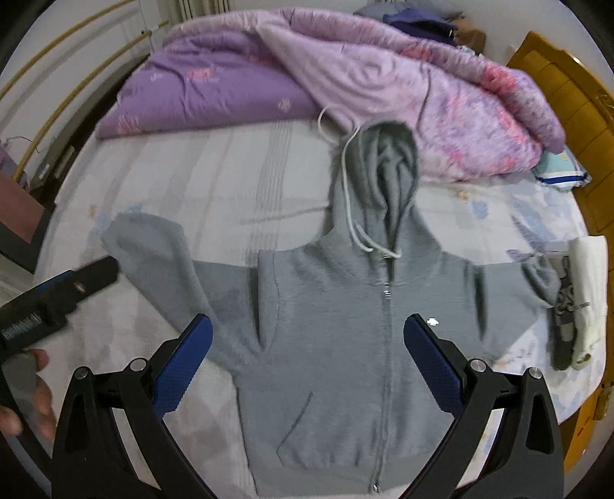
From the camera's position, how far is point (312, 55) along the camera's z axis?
1.504 ft

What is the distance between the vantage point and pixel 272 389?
32.4cm

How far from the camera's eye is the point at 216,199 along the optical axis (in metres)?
0.455

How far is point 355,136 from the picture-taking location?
1.510 ft

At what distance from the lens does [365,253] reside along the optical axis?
41.8 centimetres

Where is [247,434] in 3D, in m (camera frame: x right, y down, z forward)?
(-0.098, 0.302, 0.291)

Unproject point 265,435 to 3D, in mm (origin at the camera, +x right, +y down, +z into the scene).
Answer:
(-67, 301, 293)

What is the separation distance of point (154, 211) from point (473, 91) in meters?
0.911

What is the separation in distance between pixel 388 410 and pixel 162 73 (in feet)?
3.686

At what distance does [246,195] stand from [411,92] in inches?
19.37

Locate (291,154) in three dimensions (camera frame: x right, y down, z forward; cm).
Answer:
(-3.6, -21.7, 50.3)

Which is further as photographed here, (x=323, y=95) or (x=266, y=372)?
(x=323, y=95)

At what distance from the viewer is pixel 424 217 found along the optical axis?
0.457m

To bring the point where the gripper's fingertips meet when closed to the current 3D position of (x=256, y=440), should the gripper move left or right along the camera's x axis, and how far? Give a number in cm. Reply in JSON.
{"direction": "left", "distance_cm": 8.4}

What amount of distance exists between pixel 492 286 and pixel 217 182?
0.650m

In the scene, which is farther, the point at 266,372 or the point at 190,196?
the point at 190,196

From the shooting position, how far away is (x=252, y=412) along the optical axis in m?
0.308

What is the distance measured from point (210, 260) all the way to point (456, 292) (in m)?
0.476

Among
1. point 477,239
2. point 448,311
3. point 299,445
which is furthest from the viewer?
point 477,239

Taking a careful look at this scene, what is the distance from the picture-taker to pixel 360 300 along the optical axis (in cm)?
38.4

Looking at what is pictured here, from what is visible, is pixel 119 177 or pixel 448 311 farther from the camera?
pixel 119 177

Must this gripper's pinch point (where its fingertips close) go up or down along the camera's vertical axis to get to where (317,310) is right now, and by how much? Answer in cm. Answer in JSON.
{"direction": "down", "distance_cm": 6.1}

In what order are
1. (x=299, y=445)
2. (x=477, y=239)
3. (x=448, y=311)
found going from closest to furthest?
(x=299, y=445)
(x=448, y=311)
(x=477, y=239)

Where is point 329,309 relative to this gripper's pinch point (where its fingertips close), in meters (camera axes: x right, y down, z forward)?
(0.036, 0.058, 0.248)

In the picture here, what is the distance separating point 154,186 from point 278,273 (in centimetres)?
37.6

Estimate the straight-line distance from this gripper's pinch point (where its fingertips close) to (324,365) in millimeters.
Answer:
258

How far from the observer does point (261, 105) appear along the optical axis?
512mm
